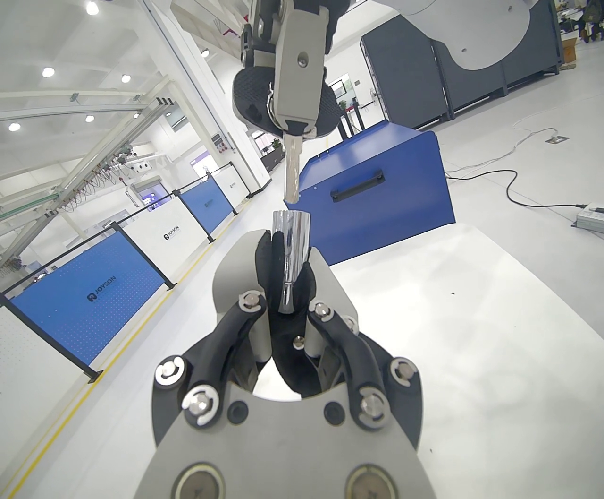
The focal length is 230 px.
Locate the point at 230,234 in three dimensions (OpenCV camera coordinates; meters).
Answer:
(-1.121, -0.359, 4.297)

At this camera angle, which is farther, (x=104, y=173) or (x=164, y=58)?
(x=104, y=173)

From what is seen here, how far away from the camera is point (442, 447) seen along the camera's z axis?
9.14 inches

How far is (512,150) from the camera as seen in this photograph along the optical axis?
177.4 cm

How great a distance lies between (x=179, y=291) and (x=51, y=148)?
4.242 m

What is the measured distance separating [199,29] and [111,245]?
4.923 m

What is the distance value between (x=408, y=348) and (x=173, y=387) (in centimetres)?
37.7

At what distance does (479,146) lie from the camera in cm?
213.6

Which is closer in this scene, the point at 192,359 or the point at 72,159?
the point at 192,359

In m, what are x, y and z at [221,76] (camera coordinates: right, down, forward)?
(-1.743, -4.527, 5.594)

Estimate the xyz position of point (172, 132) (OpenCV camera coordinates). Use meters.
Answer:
(-2.923, -3.042, 5.546)

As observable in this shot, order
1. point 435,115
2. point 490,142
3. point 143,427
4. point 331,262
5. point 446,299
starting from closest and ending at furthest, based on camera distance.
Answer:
1. point 446,299
2. point 331,262
3. point 143,427
4. point 490,142
5. point 435,115

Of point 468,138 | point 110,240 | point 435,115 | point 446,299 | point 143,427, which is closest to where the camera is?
point 446,299

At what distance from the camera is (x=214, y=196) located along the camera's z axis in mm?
5147

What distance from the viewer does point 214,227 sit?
4.825 m

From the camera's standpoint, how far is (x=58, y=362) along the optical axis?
2163mm

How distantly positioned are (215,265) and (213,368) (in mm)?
3297

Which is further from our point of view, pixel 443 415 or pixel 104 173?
pixel 104 173

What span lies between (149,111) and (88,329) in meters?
4.587

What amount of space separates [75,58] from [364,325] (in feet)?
18.249

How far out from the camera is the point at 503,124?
7.355ft

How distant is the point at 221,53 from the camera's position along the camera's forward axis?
5.192 metres

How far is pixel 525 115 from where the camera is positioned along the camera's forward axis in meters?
2.144
